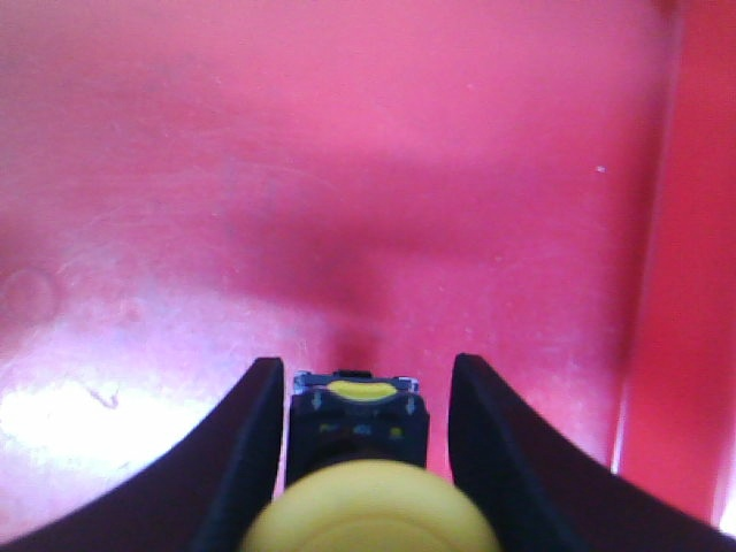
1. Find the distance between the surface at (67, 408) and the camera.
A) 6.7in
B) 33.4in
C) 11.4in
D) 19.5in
A)
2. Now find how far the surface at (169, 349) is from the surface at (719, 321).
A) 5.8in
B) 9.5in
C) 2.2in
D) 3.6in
A)
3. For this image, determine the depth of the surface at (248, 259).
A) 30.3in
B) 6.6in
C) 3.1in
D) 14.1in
B)
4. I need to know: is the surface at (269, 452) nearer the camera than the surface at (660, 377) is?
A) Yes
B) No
A)
